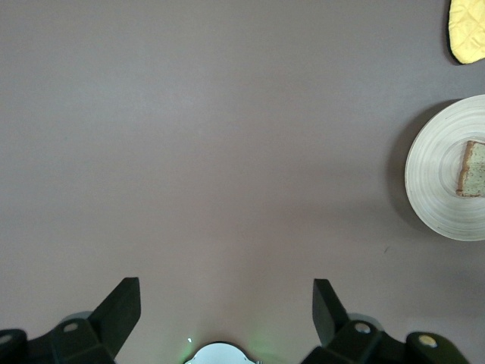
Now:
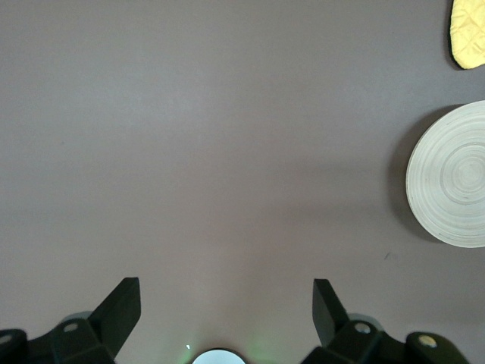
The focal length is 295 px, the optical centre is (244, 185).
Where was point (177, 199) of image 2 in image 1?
[179, 193]
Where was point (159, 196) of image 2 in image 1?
[161, 191]
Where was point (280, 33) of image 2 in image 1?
[280, 29]
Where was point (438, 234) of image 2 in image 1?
[437, 228]
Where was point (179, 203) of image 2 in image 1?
[181, 198]
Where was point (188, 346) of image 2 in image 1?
[189, 340]
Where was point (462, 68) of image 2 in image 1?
[461, 63]
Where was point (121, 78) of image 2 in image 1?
[123, 74]
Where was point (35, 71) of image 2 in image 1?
[38, 67]
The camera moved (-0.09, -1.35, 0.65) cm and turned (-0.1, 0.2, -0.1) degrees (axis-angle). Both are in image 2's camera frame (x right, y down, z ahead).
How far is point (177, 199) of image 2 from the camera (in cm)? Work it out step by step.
In image 1: (179, 193)
Lens distortion: small
With the camera's turn undone = (179, 193) rotated by (0.1, -0.2, 0.1) degrees = (178, 192)
Disparity in y = 192 − 199 = -7 px, too small to triangulate
Depth by eye ≈ 64.0 cm
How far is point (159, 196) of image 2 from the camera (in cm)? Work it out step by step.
In image 1: (161, 191)
Lens distortion: small
With the camera's turn undone = (161, 191) rotated by (0.1, -0.2, 0.1) degrees = (160, 190)
Disparity in y = 190 − 196 = -6 px, too small to triangulate
Depth by eye ≈ 64.0 cm
